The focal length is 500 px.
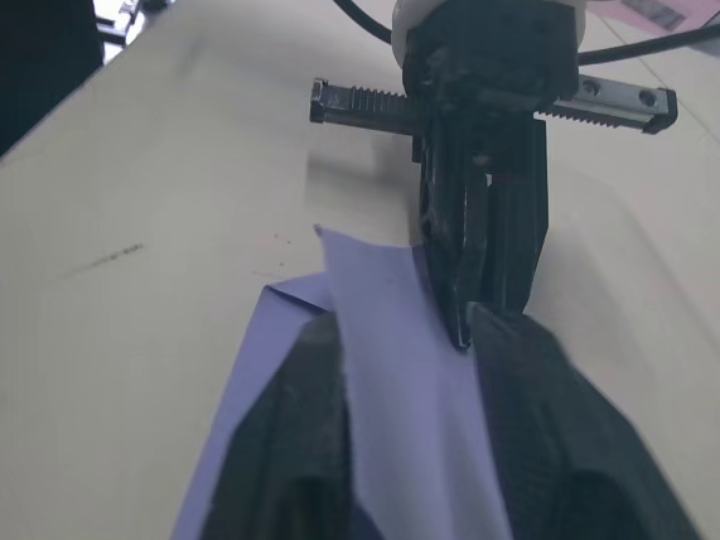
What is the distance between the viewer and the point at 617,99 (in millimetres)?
156

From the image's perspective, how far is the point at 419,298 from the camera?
0.149 metres

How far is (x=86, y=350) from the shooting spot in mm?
119

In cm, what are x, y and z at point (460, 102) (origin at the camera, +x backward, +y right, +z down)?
(-14.9, 3.1, -5.1)

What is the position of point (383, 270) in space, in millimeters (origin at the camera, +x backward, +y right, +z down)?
(-153, 8, 0)

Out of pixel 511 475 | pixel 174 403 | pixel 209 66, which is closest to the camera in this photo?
pixel 511 475

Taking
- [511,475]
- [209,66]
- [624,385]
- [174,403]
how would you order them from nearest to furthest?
1. [511,475]
2. [174,403]
3. [624,385]
4. [209,66]

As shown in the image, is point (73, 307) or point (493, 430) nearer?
point (493, 430)

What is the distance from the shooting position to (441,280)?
5.98 inches

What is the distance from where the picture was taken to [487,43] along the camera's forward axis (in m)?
0.138

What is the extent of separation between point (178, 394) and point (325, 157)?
0.372 ft

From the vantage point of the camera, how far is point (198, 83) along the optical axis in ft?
0.681

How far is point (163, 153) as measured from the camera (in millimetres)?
173

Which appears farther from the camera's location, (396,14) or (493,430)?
(396,14)

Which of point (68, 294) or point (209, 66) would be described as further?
point (209, 66)

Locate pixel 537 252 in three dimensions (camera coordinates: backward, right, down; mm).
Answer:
(-150, 55, -5)

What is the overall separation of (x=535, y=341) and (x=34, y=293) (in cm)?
12.0

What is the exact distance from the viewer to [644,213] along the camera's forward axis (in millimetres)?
239

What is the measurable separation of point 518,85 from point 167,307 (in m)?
0.115

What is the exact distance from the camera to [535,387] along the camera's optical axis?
0.225ft

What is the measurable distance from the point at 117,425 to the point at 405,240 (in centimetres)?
11.0

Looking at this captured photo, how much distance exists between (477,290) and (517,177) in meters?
0.038

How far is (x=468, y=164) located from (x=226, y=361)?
9.1cm
